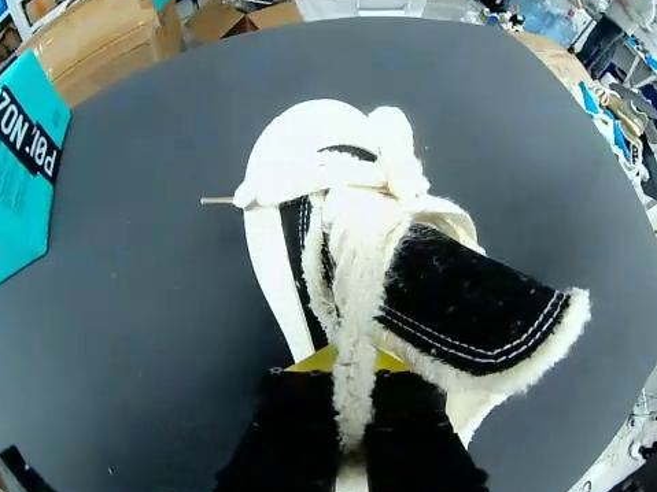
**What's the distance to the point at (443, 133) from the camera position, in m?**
Depth: 0.268 metres.

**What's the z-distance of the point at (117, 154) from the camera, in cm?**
Roughly 24.6 centimetres.

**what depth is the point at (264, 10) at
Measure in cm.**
It's roughly 106.1 centimetres from the lens.

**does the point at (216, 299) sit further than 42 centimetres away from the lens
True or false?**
false

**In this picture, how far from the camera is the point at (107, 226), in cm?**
Approximately 21.8 centimetres.

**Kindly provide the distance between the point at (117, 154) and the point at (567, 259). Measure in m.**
Estimated: 0.497 metres.

